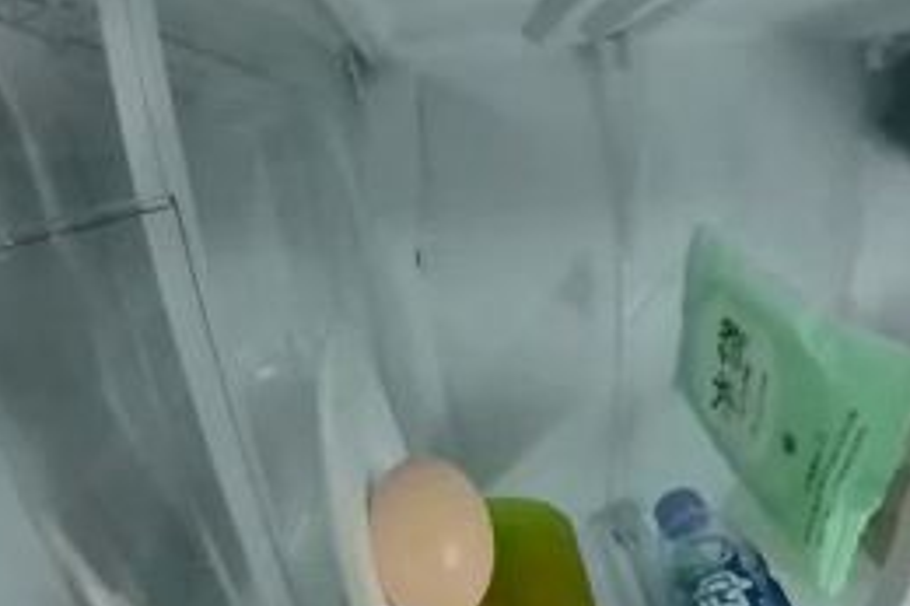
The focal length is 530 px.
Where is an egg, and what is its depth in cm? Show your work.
Pixel: (428, 516)
Edges: (369, 535), (491, 535)
Size in pixels = 491 − 369 = 122 px
Actual size ≈ 3.8 cm
Distance = focal length × actual size ÷ size in pixels = 530 × 3.8 ÷ 122 = 16.5 cm
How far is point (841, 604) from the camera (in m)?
0.301
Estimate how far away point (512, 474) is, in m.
0.418
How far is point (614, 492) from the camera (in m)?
0.423
